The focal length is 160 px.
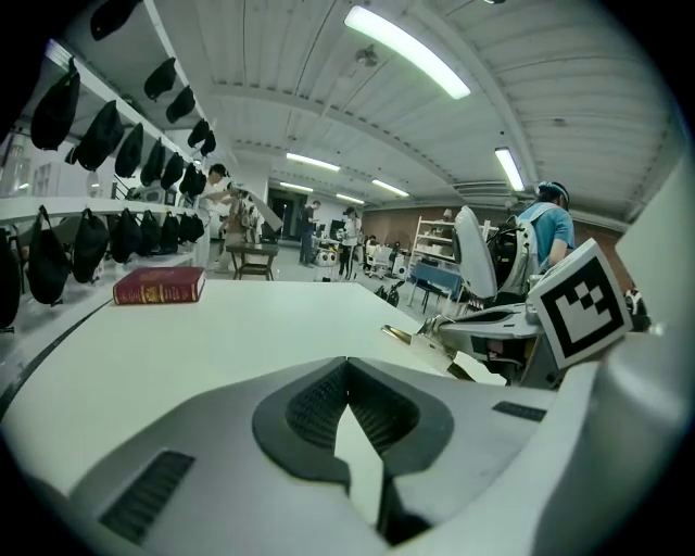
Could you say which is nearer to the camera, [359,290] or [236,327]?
[236,327]

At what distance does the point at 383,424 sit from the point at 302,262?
15.247 feet

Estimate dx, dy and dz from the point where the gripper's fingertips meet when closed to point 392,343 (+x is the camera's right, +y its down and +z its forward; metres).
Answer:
(0.092, 0.090, 0.228)

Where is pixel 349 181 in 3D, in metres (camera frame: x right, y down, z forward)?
(0.084, -3.105, 4.868)

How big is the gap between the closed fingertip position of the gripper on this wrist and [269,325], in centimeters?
26.5

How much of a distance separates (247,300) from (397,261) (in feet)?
16.31

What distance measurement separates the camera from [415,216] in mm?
4745

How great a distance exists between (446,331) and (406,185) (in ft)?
17.63

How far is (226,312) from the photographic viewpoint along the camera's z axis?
12.29 inches

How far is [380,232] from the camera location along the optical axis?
17.775ft

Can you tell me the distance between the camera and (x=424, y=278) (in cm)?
250.4

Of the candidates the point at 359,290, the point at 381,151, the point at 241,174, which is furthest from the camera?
the point at 241,174

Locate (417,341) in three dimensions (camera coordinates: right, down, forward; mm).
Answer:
(93, 83, 198)

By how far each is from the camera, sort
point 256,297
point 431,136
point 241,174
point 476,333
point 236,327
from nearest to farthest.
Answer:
point 476,333
point 236,327
point 256,297
point 431,136
point 241,174

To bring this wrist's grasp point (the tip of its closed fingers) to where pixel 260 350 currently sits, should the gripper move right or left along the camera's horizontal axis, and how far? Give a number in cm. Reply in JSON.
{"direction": "left", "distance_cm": 15.1}

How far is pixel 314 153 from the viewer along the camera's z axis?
3491 millimetres

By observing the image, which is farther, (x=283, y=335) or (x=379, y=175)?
(x=379, y=175)

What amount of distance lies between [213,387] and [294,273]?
348.4 cm

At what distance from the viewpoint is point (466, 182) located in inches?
120.96

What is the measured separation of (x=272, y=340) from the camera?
10.70 inches

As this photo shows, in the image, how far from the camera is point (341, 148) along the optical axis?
10.138 ft

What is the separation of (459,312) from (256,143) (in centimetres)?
574.8

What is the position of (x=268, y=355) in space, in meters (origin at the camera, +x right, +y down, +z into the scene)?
(-0.124, 0.125, 0.235)

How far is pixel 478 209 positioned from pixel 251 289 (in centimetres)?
522.5

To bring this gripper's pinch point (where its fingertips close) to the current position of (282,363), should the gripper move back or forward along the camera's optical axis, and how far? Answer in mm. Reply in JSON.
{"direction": "forward", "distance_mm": 119}

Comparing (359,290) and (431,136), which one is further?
(431,136)

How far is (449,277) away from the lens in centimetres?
220.4
